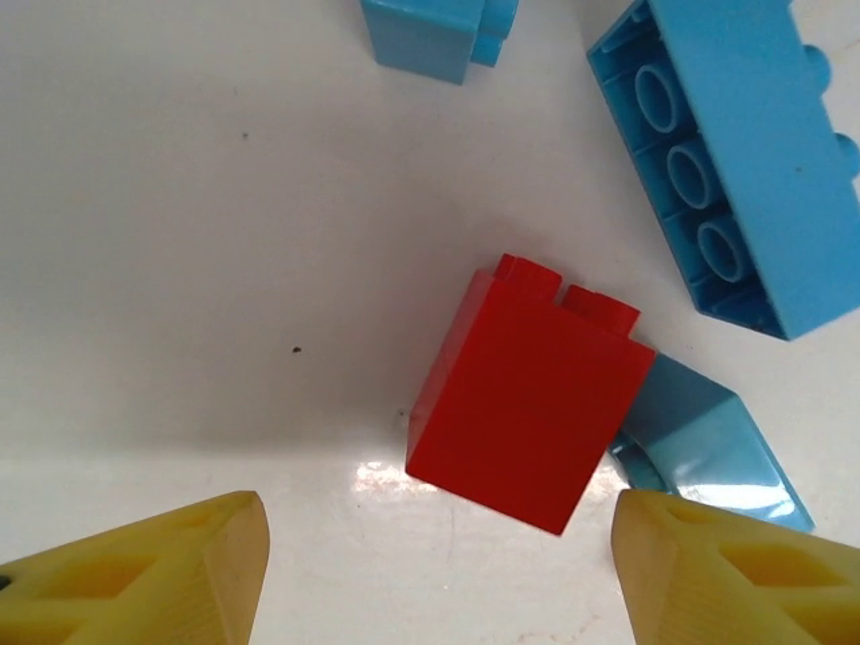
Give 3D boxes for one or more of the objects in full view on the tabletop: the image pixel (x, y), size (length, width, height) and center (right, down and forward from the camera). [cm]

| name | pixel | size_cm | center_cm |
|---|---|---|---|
| red toy brick | [524, 394] | [4.2, 3.2, 3.1] | [1.7, 1.0, 10.7] |

